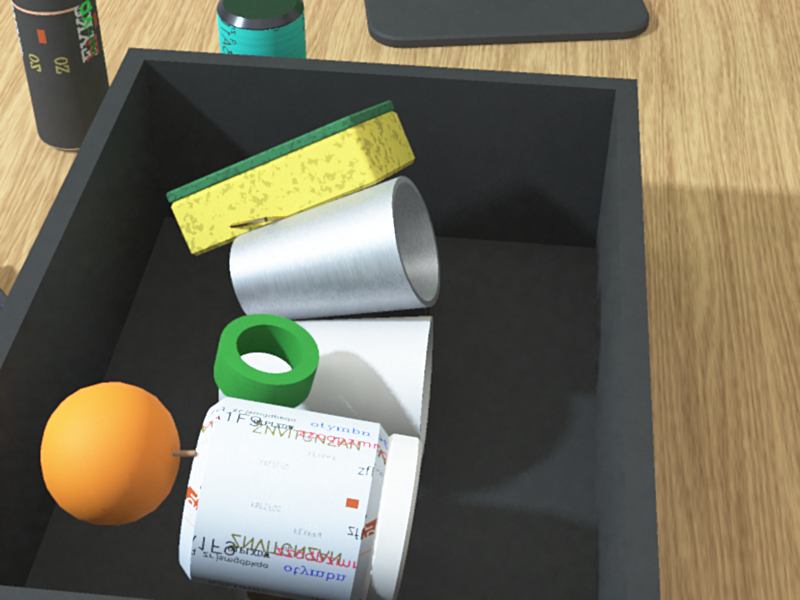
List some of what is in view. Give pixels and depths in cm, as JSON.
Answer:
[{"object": "jar", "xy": [299, 504], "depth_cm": 57.0}]

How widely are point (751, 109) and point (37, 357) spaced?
56.3 centimetres

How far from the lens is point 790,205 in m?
0.899

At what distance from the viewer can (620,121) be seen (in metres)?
0.758

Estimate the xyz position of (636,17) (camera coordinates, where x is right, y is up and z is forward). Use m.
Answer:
(0.183, 0.219, 1.061)

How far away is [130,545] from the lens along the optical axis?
68.1cm

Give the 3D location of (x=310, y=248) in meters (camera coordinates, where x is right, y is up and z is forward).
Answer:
(-0.044, 0.026, 0.679)

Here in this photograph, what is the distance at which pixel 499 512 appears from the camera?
699 mm

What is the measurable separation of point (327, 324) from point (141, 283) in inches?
7.03

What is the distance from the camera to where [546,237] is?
2.815ft

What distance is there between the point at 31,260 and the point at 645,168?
1.446ft

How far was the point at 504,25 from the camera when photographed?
1050 mm

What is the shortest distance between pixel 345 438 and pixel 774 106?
533mm

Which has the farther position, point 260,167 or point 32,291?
point 260,167

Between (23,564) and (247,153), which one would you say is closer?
(23,564)

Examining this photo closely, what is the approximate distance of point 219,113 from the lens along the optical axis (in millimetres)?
822

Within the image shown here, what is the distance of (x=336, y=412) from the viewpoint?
2.232ft

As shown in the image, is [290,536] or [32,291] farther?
[32,291]
